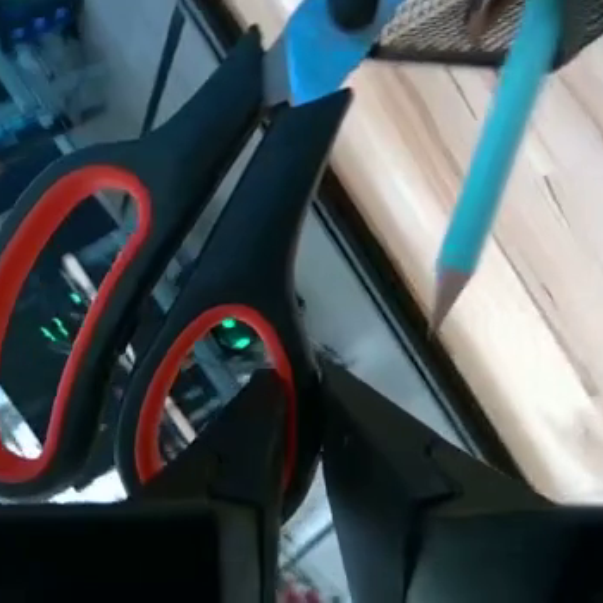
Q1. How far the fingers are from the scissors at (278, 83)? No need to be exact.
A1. 6 centimetres

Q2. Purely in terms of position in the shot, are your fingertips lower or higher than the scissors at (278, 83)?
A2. lower

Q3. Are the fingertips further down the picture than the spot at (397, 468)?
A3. no

